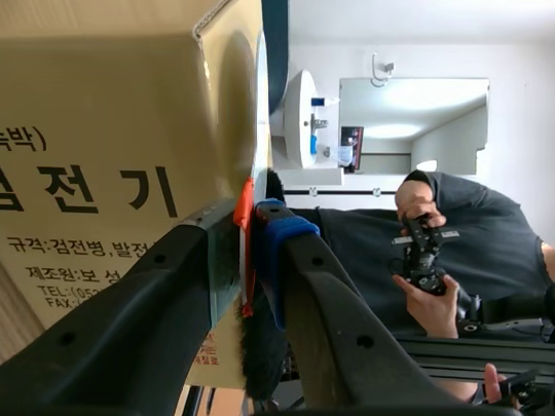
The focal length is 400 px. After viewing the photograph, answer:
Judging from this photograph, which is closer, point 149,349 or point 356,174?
point 149,349

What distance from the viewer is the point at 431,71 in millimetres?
2314

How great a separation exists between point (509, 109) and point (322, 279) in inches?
102.86

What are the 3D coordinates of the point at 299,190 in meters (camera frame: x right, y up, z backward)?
(0.103, 0.082, -1.869)

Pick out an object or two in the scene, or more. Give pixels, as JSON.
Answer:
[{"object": "person", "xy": [447, 249]}]

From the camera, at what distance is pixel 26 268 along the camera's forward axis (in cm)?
16.3

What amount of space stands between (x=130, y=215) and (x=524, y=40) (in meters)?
2.696

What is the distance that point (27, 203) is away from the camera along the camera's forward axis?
140 millimetres

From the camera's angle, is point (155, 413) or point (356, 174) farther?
point (356, 174)

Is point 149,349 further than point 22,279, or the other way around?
point 22,279

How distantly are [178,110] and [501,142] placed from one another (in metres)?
2.559

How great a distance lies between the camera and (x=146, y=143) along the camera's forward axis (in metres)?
0.119

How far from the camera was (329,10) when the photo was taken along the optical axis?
6.659 feet

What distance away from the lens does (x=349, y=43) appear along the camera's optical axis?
7.831 ft

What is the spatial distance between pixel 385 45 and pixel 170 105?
2513 mm

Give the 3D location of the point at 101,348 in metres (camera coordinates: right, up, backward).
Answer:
(-0.027, -0.021, -0.062)

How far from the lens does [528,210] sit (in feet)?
7.432

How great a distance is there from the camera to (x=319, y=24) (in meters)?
2.182
